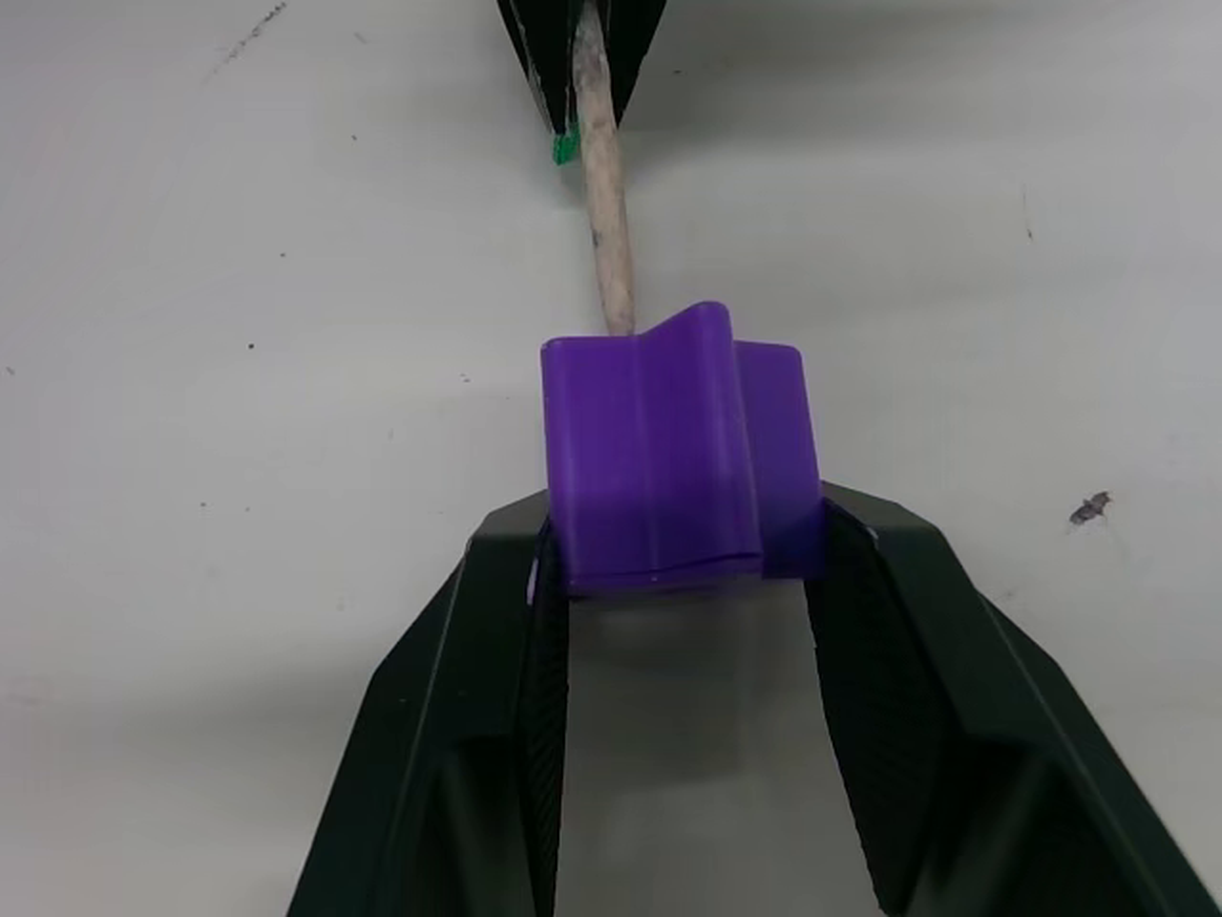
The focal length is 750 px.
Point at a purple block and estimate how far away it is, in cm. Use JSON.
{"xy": [680, 444], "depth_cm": 7.9}
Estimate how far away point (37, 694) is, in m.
0.09
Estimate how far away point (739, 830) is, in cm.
9.1
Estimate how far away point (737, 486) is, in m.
0.07
